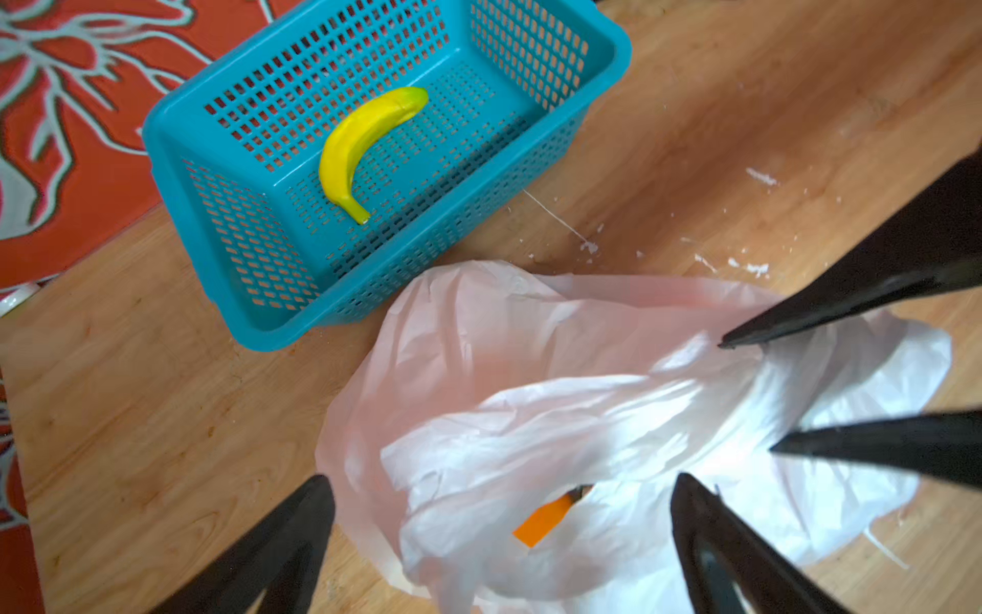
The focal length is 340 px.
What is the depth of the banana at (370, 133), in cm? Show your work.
True span ≈ 13.1 cm
Edges: (335, 204), (393, 90)
Span in the image = √((393 - 335)² + (204 - 90)²) = 128 px
Distance from the camera = focal length × true span / span in the image = 340 × 13.1 / 128 = 34.8 cm
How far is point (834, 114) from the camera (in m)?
0.339
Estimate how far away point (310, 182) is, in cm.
38.5
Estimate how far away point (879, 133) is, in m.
0.328
